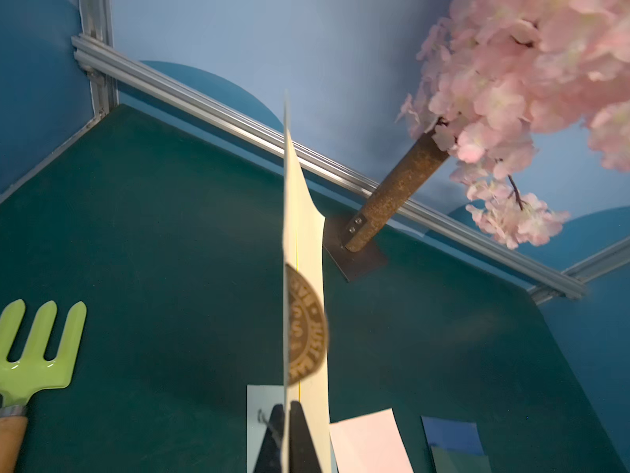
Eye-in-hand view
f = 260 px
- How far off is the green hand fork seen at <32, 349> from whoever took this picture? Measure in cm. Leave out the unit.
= 22.0
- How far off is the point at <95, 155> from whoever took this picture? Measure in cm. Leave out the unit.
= 38.8
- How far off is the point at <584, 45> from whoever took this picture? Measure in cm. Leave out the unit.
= 19.1
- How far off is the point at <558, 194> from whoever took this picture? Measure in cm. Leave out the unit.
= 59.8
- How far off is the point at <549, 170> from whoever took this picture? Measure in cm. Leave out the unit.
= 56.3
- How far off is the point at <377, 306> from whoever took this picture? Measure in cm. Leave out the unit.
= 47.5
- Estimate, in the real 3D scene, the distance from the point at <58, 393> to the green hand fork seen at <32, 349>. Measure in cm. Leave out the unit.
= 5.0
